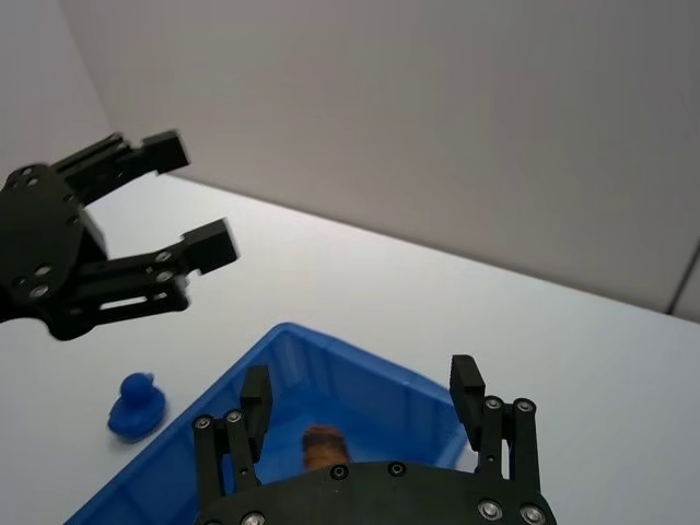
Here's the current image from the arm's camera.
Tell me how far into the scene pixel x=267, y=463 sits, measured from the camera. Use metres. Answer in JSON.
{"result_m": 0.345}
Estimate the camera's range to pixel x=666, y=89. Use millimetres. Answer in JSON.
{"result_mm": 345}
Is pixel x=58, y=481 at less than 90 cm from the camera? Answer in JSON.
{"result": true}
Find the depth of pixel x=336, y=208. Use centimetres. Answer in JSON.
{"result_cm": 64.2}
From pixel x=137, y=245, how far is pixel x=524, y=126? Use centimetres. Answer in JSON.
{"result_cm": 54.4}
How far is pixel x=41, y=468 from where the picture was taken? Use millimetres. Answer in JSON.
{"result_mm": 373}
